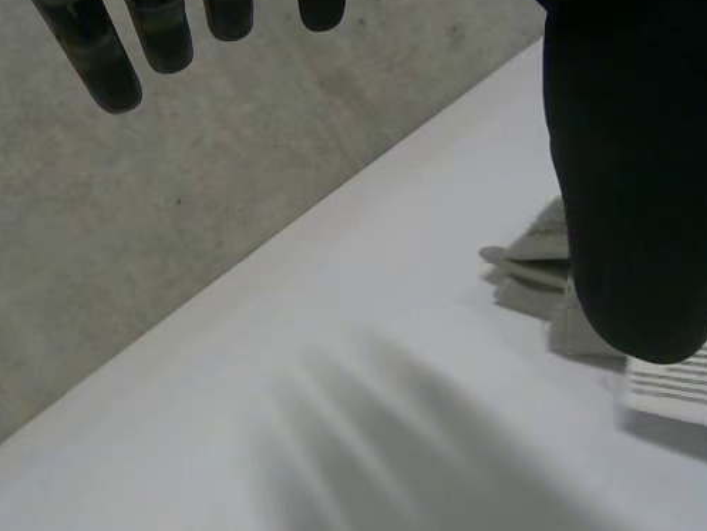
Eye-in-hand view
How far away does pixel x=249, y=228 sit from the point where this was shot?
It's about 671 millimeters away.
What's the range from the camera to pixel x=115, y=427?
Somewhere near 479 millimeters.
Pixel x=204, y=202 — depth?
Looks like 646 millimeters.
